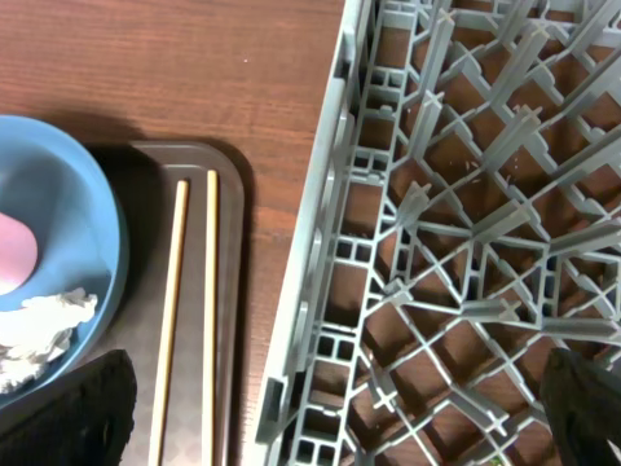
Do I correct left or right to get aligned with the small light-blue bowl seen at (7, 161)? left
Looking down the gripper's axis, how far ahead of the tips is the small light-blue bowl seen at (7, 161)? 23.5 cm
